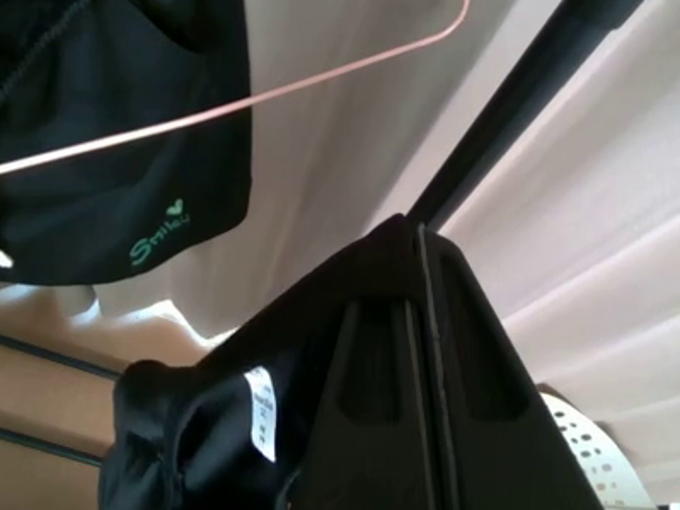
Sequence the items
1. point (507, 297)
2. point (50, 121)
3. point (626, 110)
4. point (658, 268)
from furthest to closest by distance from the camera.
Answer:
point (507, 297)
point (658, 268)
point (626, 110)
point (50, 121)

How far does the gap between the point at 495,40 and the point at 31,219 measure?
1.271 feet

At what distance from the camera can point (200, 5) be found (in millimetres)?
396

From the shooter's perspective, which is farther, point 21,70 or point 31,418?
point 31,418

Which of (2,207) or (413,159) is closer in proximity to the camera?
(2,207)

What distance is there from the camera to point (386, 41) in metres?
0.507

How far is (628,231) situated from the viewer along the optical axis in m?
0.555

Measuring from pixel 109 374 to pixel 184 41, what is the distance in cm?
95.1

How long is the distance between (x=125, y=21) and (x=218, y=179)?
31.1 centimetres

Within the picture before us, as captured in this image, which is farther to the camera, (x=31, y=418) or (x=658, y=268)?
(x=31, y=418)

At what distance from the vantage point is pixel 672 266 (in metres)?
0.624

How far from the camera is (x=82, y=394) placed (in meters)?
1.159

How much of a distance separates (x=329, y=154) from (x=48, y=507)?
34.90 inches

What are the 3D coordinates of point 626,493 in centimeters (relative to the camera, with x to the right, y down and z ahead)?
(57.7, 48.0, 107.1)

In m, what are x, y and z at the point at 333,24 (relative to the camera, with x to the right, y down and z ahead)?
(-0.005, -0.210, 0.515)

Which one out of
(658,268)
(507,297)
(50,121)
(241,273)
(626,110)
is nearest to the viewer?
(50,121)

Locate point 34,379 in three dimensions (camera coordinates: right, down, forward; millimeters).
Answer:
(-613, 252, 1147)

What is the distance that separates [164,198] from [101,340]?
0.728 metres

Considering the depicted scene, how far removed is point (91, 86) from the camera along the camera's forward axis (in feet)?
1.115

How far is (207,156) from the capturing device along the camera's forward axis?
0.581 m

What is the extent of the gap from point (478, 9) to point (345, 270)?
0.357 metres

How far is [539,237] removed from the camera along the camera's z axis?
64.6 centimetres

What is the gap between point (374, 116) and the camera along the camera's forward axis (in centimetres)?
57.1
